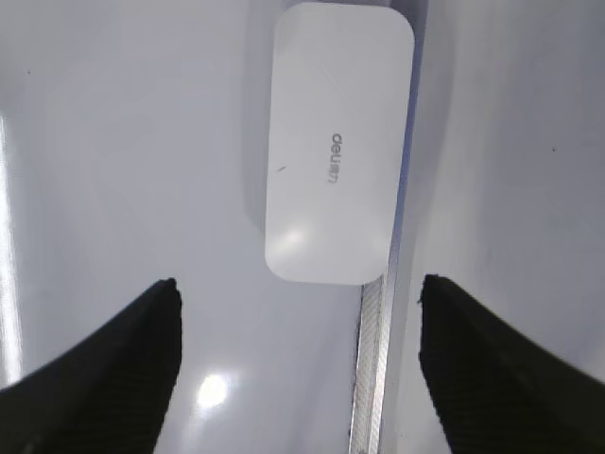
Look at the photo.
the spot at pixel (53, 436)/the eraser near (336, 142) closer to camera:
spot at pixel (53, 436)
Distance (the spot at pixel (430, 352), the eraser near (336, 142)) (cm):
11
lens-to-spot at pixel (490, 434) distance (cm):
8
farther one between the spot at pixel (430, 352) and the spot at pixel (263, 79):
spot at pixel (263, 79)
